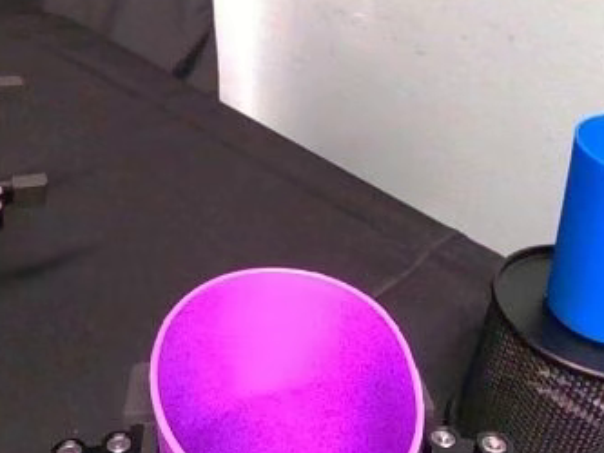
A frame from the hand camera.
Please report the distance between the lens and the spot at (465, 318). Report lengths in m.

approx. 0.463 meters

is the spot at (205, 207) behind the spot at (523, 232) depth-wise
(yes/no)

no

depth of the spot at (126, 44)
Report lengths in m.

approx. 0.903 meters

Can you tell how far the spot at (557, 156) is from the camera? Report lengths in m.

approx. 0.764 meters

